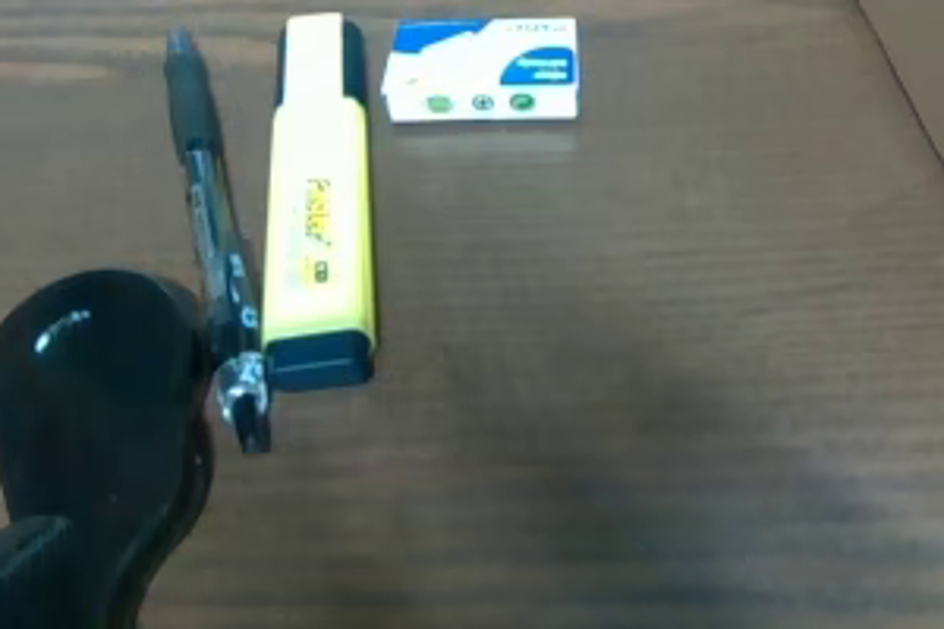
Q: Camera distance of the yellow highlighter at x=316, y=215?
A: Approx. 249 mm
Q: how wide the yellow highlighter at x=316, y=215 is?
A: Approx. 25 mm
